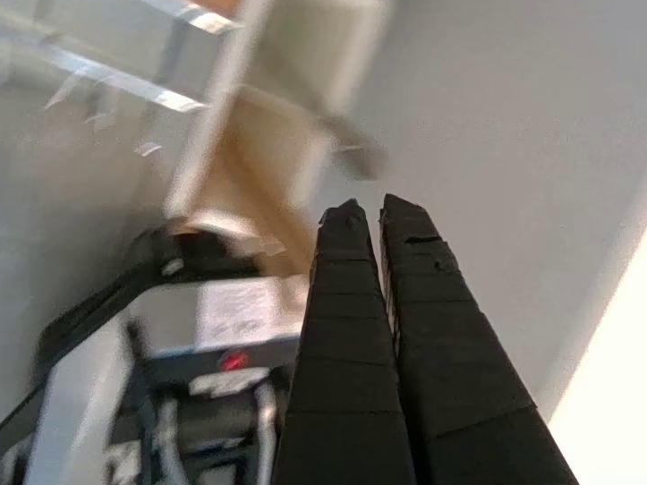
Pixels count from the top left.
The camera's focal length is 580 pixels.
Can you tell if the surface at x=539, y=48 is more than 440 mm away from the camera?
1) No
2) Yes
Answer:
1
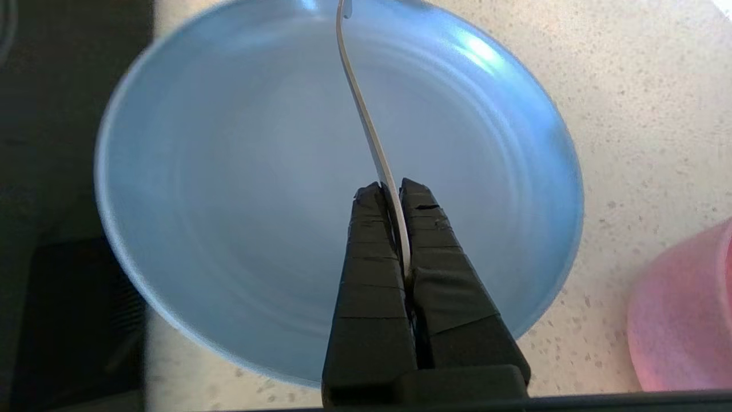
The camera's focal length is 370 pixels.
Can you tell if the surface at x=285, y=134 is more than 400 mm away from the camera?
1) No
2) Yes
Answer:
1
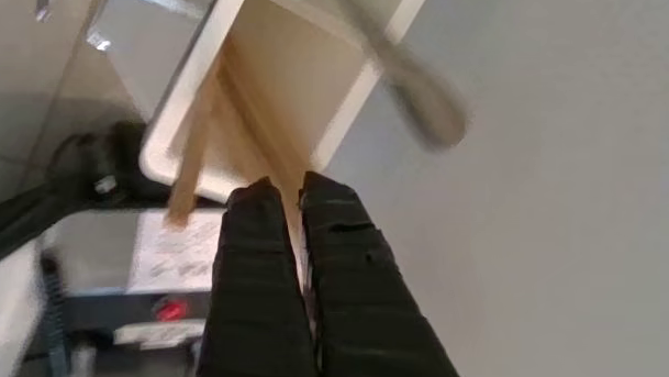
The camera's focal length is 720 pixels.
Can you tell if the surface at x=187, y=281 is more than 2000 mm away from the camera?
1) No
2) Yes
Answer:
1
